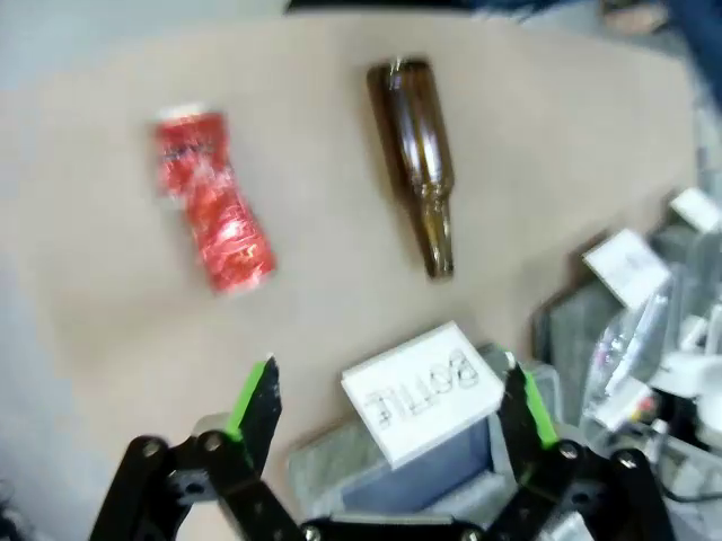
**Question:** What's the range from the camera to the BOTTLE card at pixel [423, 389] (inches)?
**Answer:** Approximately 14.1 in.

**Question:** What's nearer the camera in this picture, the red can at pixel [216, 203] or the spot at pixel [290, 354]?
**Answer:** The red can at pixel [216, 203].

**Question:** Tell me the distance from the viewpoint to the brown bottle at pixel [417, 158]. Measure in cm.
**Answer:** Approximately 31.2 cm.

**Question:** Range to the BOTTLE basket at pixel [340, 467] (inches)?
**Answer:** Approximately 12.5 in.

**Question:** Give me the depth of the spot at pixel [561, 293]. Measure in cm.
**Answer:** Approximately 51.1 cm.

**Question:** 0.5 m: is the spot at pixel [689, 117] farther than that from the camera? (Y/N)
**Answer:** Y.

